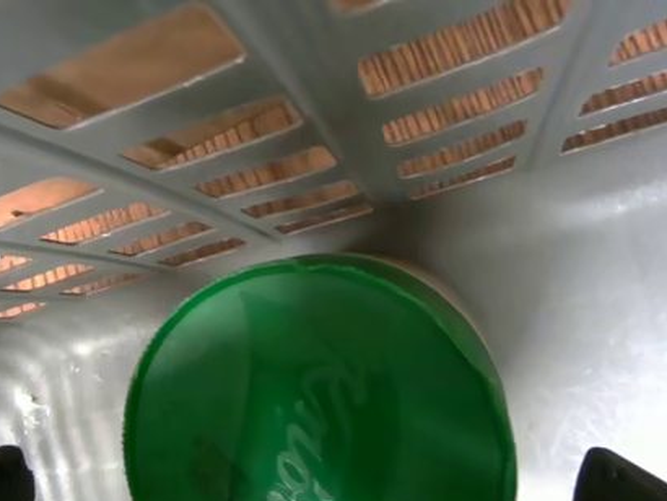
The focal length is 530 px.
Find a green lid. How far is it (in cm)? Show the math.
Pixel: (319, 431)
Endpoints: (126, 420), (508, 420)
Apparent span = 508 - 126 = 382 px
Physical span ≈ 6.3 cm
Distance = focal length * physical span / apparent span = 530 * 6.3 / 382 = 8.7 cm
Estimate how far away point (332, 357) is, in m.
0.082
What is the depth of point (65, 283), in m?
0.154
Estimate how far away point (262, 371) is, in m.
0.085
